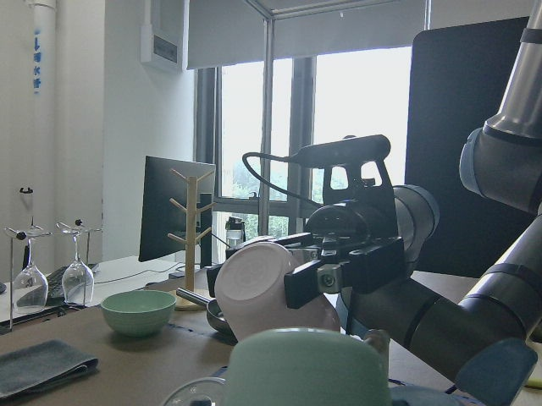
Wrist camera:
Question: Point [126, 218] is less than 1.4 meters from camera, true?
Answer: No.

Question: Point [107, 45] is less than 6 meters from camera, true?
Answer: Yes.

Question: Point [393, 203] is less than 0.6 meters from camera, true?
Answer: Yes.

Question: Point [33, 167] is less than 1 meter from camera, true?
Answer: No.

